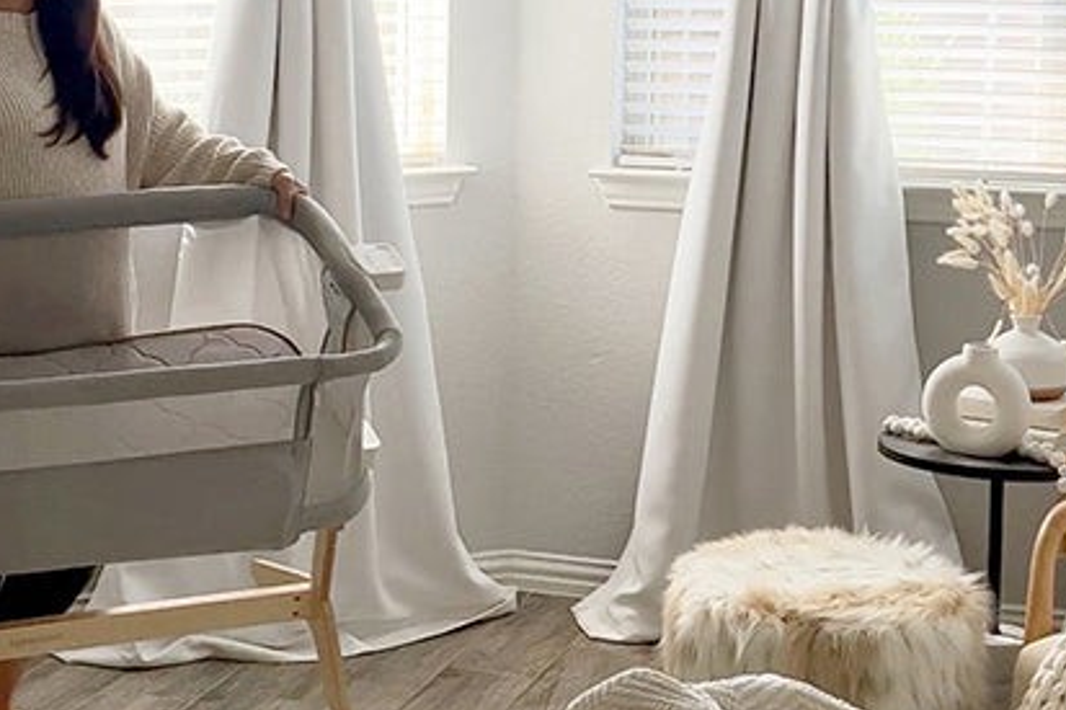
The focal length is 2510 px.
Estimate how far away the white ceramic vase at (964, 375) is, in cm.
381.8
